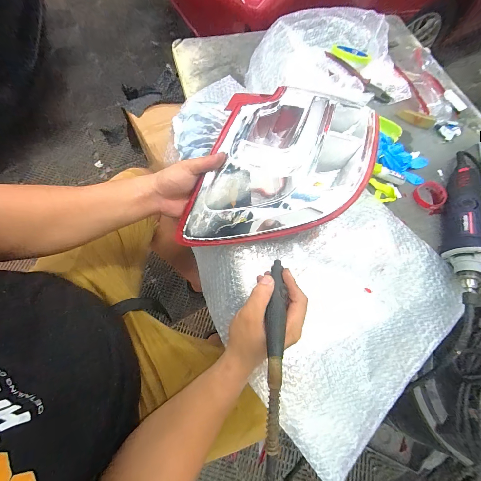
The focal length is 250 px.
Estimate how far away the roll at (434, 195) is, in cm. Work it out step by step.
Edges: (416, 187), (443, 207)
Actual size ≈ 6.7 cm
Apparent size = √((443 - 416)² + (207 - 187)²) = 34 px
Depth = focal length × actual size / apparent size = 250 × 6.7 / 34 = 49.3 cm
